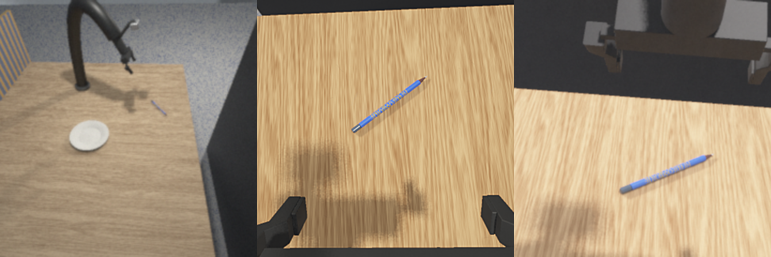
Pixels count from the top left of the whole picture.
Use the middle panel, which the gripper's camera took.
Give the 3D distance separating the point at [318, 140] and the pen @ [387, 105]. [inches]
approx. 4 in
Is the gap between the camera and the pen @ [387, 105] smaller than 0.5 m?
yes
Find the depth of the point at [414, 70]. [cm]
approx. 42 cm
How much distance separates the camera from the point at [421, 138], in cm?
approx. 40 cm
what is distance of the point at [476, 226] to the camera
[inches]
approx. 15 in
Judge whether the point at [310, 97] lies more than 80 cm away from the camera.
no
